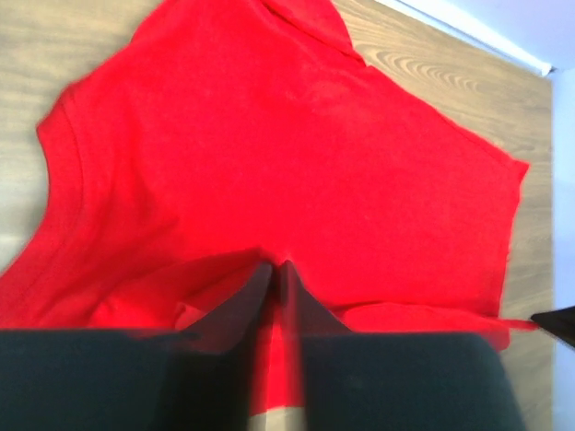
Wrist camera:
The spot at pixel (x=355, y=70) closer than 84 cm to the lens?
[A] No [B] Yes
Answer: B
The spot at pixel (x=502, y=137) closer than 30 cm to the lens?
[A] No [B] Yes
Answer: A
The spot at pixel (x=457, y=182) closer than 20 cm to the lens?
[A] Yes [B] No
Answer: B
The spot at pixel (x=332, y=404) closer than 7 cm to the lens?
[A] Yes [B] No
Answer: A
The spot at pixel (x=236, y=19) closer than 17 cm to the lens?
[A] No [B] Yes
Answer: A
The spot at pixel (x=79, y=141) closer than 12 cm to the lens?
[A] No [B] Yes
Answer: A
